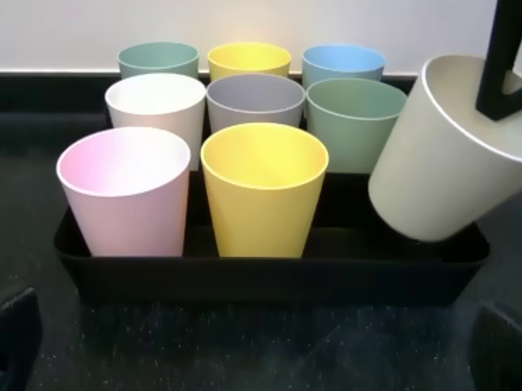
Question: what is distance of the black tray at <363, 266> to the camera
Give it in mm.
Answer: approx. 261 millimetres

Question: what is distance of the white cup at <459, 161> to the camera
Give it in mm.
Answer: approx. 212 millimetres

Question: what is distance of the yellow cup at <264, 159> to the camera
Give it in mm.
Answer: approx. 303 millimetres

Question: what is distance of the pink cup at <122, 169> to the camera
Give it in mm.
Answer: approx. 293 millimetres

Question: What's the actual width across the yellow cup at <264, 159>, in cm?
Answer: approx. 6.2 centimetres

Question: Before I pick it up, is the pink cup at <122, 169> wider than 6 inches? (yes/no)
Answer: no

